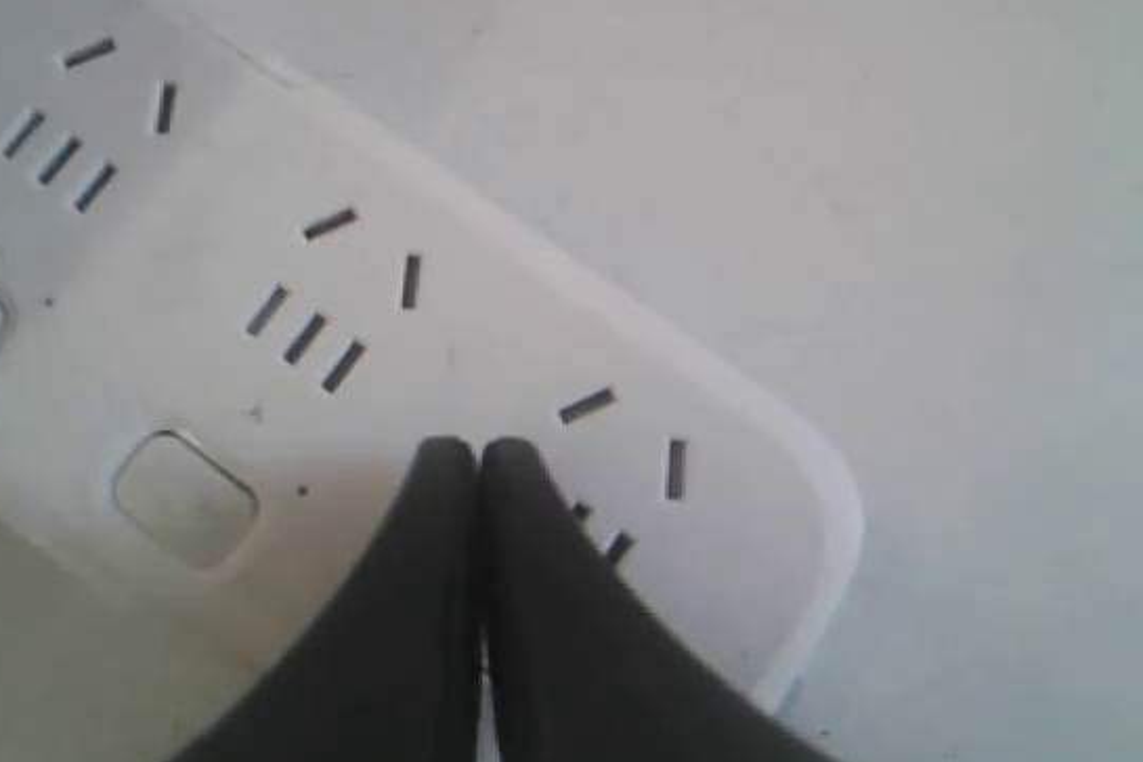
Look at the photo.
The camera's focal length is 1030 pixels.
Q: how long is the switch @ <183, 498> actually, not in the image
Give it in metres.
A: 0.019m
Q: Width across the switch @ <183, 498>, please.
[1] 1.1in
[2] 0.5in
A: 2
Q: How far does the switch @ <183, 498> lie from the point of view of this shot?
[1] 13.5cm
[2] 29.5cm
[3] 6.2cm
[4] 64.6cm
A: 1
